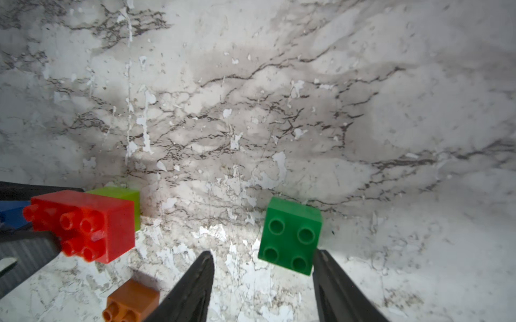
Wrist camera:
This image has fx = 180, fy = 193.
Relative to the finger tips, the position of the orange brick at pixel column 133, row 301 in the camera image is lower.
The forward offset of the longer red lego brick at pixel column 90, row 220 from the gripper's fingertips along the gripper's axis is 13 mm.
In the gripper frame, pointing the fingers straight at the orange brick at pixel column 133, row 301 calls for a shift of 98 mm to the left and 65 mm down.
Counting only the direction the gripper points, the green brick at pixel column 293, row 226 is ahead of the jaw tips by 8 mm.
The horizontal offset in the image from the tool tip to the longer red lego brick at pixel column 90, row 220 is 96 mm to the left.
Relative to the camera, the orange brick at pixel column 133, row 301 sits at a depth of 139 mm.
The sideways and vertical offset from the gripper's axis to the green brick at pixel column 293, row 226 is 17 mm to the right and 16 mm up.
